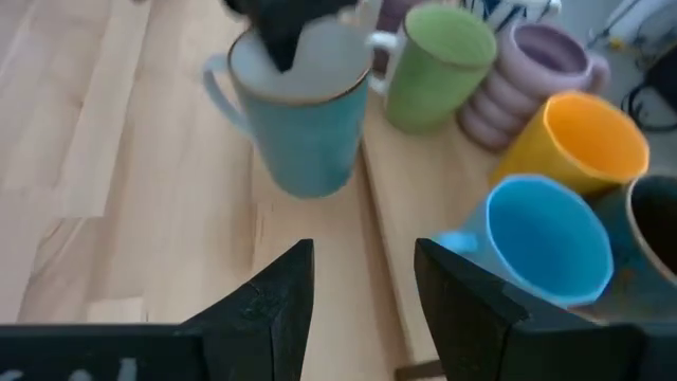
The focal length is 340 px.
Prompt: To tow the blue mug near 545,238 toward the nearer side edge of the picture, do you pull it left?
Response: no

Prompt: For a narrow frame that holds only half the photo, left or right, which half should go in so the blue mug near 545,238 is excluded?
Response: left

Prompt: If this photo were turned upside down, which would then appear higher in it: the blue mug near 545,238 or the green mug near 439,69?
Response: the blue mug

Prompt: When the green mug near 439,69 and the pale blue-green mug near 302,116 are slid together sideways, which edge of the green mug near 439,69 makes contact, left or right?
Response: left

